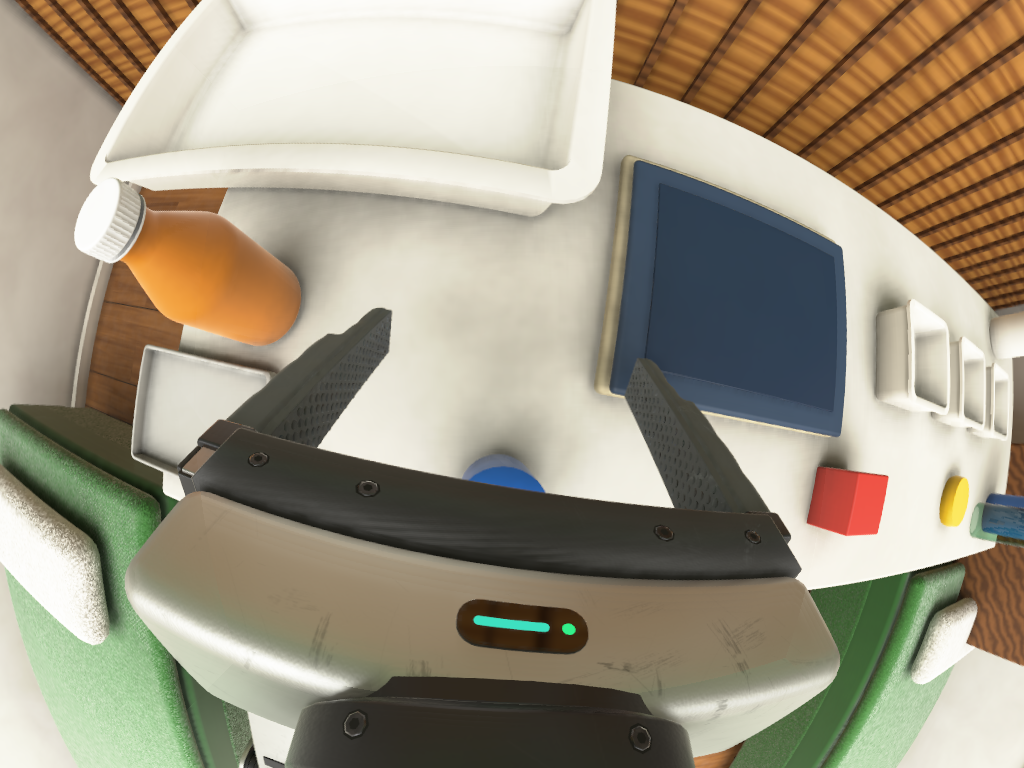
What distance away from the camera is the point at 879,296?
0.29m

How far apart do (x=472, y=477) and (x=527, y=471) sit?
3.0cm

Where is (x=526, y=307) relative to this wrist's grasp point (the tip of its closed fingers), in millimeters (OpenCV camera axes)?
(9, -34, 50)

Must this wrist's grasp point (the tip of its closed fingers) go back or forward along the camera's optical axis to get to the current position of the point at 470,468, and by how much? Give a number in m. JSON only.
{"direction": "forward", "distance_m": 0.025}

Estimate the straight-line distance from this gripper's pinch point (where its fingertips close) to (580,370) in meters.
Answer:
0.07

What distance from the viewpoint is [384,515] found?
6.5cm

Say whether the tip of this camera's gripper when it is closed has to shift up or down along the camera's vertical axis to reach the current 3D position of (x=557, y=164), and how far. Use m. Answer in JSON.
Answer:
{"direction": "up", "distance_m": 0.114}

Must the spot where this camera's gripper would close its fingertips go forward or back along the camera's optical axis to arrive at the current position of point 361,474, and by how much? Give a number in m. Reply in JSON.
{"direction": "back", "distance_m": 0.134}

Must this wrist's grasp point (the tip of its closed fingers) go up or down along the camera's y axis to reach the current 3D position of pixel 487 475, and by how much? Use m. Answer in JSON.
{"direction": "down", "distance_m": 0.060}

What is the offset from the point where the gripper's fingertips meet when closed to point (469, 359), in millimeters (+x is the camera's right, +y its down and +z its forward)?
(-27, 0, 45)

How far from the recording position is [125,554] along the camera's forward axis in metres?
0.48

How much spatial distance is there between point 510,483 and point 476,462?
52 mm

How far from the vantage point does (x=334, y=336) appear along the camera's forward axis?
0.507 ft

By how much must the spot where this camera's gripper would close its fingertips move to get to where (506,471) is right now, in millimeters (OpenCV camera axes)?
(-3, 58, -13)

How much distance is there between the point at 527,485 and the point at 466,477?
3.6 cm

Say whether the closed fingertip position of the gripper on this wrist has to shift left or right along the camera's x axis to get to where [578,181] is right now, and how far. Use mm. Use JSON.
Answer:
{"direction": "right", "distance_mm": 35}

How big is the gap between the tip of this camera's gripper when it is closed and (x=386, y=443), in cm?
10.3

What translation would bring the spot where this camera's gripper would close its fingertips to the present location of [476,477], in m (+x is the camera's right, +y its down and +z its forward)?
(-0.018, 0.061, -0.014)

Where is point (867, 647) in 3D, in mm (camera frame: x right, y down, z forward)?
(1103, 818, 712)
